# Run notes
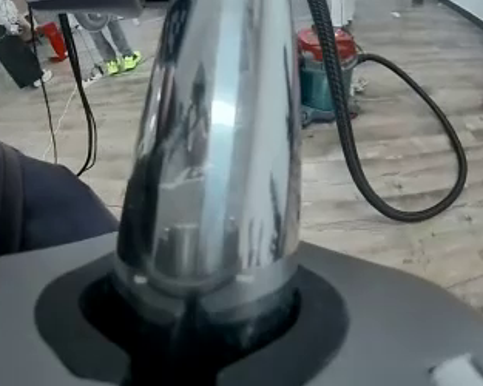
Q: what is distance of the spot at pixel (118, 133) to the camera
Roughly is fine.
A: roughly 1.4 meters
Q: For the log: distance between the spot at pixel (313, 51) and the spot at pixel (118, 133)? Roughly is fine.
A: roughly 1.3 meters
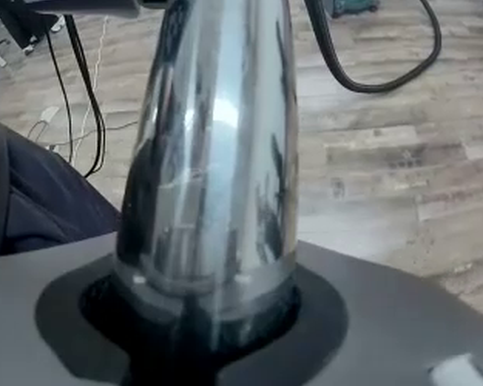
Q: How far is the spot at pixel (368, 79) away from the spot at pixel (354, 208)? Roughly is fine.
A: roughly 0.7 meters
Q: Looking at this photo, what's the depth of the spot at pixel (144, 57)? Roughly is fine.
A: roughly 1.3 meters
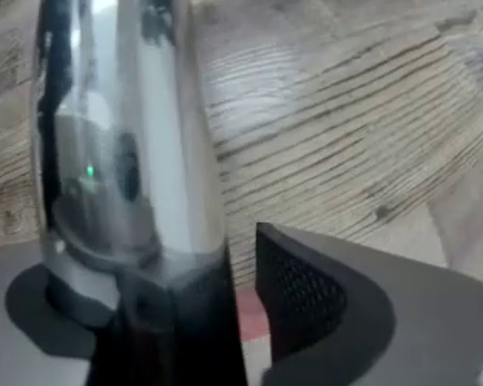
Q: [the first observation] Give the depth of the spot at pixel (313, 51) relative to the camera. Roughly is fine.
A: roughly 0.9 meters
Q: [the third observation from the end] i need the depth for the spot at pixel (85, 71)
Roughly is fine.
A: roughly 1.8 meters
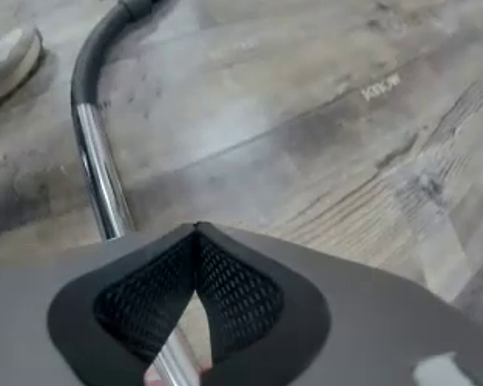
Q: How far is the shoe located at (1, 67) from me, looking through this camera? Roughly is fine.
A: roughly 0.2 meters
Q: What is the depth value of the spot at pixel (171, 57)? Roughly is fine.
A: roughly 0.3 meters
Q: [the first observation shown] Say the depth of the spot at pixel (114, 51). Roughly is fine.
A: roughly 1.7 meters
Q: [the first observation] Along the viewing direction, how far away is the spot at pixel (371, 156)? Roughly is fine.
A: roughly 1.1 meters
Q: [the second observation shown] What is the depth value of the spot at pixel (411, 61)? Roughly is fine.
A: roughly 1.0 meters
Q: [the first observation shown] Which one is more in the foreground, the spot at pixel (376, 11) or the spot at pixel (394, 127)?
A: the spot at pixel (394, 127)
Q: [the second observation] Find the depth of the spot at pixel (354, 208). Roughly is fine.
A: roughly 0.9 meters
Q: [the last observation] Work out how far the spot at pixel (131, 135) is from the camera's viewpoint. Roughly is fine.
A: roughly 0.3 meters
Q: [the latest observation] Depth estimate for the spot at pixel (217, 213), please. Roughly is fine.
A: roughly 0.3 meters
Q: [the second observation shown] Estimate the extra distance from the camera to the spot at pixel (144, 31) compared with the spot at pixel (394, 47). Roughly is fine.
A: roughly 0.3 meters
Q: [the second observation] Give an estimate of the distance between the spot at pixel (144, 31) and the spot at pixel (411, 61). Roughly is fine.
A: roughly 1.8 meters
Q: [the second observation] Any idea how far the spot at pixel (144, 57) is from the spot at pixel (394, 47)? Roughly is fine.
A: roughly 1.6 meters
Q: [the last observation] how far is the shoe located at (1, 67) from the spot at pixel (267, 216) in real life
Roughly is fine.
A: roughly 0.4 meters
